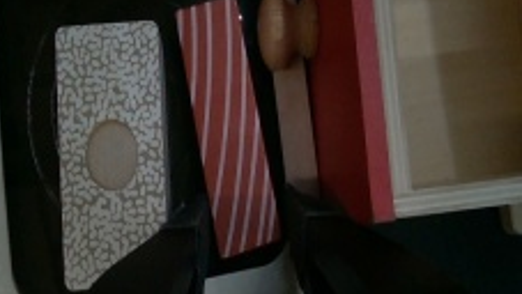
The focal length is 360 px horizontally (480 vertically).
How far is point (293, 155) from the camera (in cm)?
15.4
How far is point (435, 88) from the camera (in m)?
0.18
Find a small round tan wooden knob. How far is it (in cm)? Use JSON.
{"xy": [288, 31], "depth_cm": 14.1}
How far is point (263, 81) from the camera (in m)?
0.16
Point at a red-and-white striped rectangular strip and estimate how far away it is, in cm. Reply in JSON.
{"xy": [238, 182], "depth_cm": 14.6}
